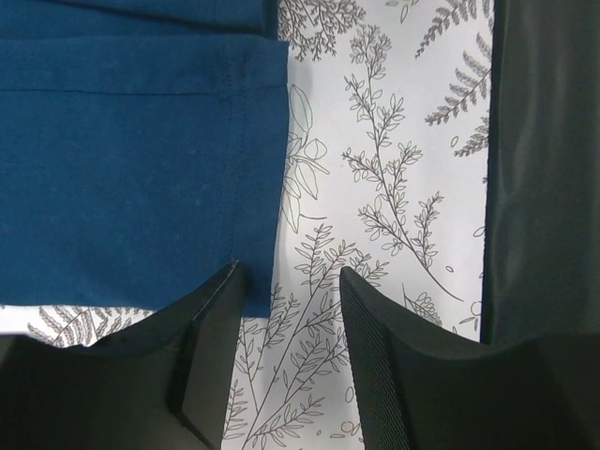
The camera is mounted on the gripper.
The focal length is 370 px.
How far is the surface at <325, 268> from where the picture was taken? Give it in centimetres. Tell me briefly. I'd estimate 16.7 cm.
Tell me: the surface at <28, 339> or the surface at <273, 25>, which is nearer the camera? Tell me briefly. The nearer one is the surface at <28, 339>.
So how far away from us is the surface at <232, 256> in this picture? Give it in centimetres. Tell me briefly. Estimated at 16.0 cm.
